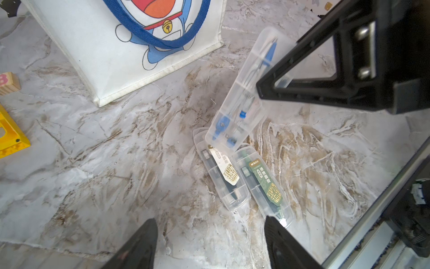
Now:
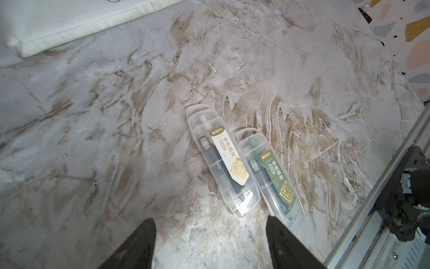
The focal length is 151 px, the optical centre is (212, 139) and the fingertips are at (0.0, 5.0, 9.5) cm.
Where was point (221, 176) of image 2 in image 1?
[217, 179]
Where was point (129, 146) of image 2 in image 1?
[153, 157]
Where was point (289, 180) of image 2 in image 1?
[276, 183]
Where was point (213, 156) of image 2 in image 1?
[212, 163]
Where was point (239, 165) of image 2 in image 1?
[230, 170]
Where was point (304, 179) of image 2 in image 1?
[295, 185]
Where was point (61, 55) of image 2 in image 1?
[118, 104]
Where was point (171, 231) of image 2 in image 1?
[178, 219]
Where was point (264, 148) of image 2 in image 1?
[253, 157]
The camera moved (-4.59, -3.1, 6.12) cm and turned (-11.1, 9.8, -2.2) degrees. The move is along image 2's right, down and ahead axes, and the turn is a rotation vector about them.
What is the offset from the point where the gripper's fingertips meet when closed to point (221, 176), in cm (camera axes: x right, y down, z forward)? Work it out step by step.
Same point in image 1: (217, 179)
Lens distortion: small
Corrected for the turn = (217, 179) rotated by (11.1, -9.8, 2.2) degrees = (190, 149)
Disparity in x = 190 - 221 = -31 px
Pixels from centre = 190 - 212 = -22 px
Depth = (focal length · move right - pixels from centre · move ahead) / disparity = (151 · (-4.59) - (-22) · 6.12) / (-31) = (-693.09 - (-134.64)) / (-31) = -558.45 / (-31) = 18.0 cm
Right of the camera ≈ 1.1 cm
Down from the camera ≈ 4.2 cm
Offset = (right, down, depth) - fingertips = (1.1, 4.2, 18.0) - (0.0, 5.0, 9.5) = (1.1, -0.8, 8.5) cm
Is that point where the fingertips would close? no
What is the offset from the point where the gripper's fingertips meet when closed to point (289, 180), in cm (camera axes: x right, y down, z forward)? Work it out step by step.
Same point in image 1: (276, 183)
Lens distortion: small
Corrected for the turn = (276, 183) rotated by (11.1, -9.8, 2.2) degrees = (245, 153)
Disparity in x = 245 - 289 = -44 px
Pixels from centre = 245 - 212 = 33 px
Depth = (focal length · move right - pixels from centre · move ahead) / disparity = (151 · (-4.59) - 33 · 6.12) / (-44) = (-693.09 - 201.96) / (-44) = -895.05 / (-44) = 20.3 cm
Right of the camera ≈ 10.3 cm
Down from the camera ≈ 5.1 cm
Offset = (right, down, depth) - fingertips = (10.3, 5.1, 20.3) - (0.0, 5.0, 9.5) = (10.3, 0.1, 10.8) cm
Is that point where the fingertips would close? no
